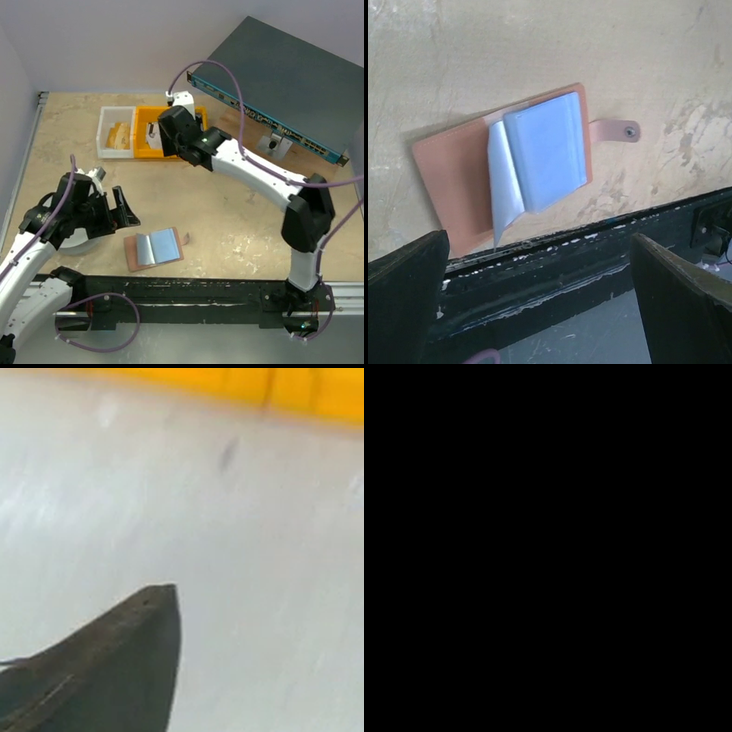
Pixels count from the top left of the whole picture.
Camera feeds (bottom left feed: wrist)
Calculate the distance from the point at (162, 695) to the point at (34, 591). Report lengths in mm. Number only.
Answer:
220
Tell me by how much the point at (300, 368) is farther from the camera than the point at (162, 695). Report lengths in mm. Number only.
Answer:
143
how far away is the point at (347, 395) from the camera in this shot
Report lengths in mm. Number only.
Answer:
285
Find the distance between the point at (300, 368) and the point at (311, 448). Report lengths in mm. Number only.
Answer:
56
Measure the point at (112, 521) to the point at (71, 450), straight line. Report lengths in mm. Number only.
Answer:
34
What's the camera's distance to the point at (71, 450)? Report lengths in mm. Number only.
Answer:
345
The point at (34, 591) is how far from the camera? Report lengths in mm. Number only.
Answer:
347
